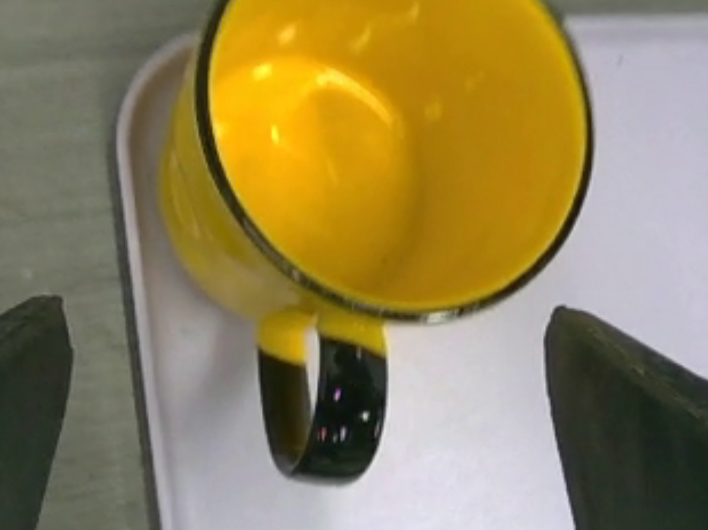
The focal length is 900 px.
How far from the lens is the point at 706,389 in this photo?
0.11 metres

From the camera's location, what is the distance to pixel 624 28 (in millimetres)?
315

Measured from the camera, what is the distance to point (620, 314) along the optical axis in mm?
298

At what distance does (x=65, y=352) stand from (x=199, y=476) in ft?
0.35

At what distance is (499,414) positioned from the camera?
0.28 metres

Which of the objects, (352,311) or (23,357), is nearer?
(23,357)

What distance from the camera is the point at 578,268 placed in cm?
29.5

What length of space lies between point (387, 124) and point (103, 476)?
12.3 cm

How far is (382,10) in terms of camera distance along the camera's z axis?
0.21m

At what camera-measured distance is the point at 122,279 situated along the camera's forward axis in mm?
246

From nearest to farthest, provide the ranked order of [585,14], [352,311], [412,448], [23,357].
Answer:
[23,357], [352,311], [412,448], [585,14]

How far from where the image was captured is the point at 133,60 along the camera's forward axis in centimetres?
25.5

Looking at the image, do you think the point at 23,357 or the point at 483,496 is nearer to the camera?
the point at 23,357

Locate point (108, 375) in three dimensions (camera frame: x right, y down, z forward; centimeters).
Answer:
(-6.7, 3.0, 24.1)

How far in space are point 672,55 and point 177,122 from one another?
204 millimetres

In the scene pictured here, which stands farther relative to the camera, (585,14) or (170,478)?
(585,14)

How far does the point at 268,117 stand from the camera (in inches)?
9.74

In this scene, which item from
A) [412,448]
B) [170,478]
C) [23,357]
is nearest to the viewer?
[23,357]

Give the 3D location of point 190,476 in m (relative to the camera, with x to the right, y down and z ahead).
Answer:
(-0.044, 0.057, 0.243)

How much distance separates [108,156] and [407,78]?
0.09m

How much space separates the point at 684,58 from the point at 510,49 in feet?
0.47

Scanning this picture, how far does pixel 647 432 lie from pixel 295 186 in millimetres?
159

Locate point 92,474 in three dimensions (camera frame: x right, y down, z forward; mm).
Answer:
(-69, 55, 237)
